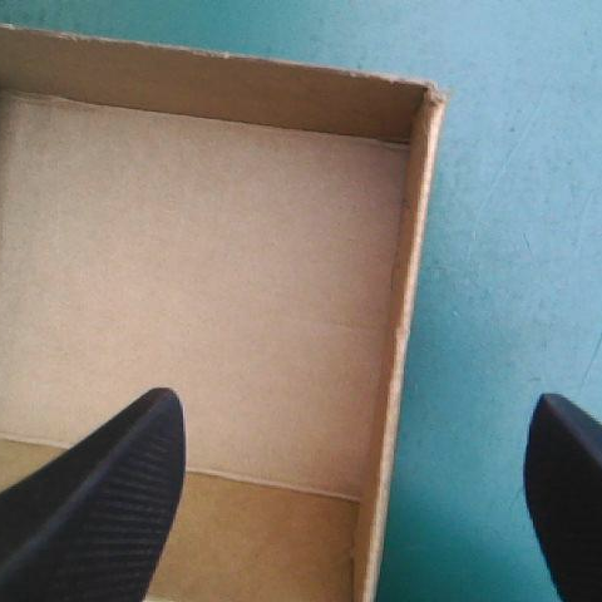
[request] Which way is the brown box seen at (x=195, y=222) from the fingertips, left or right, and how far (inches)? Answer in JSON. Use signs: + is right.
[reply] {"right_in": -3.1}
[request] how much further does the gripper need to advance to be level with the brown box seen at (x=195, y=222)
(Unit: inches) Answer in JSON.
[reply] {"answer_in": 7.6}
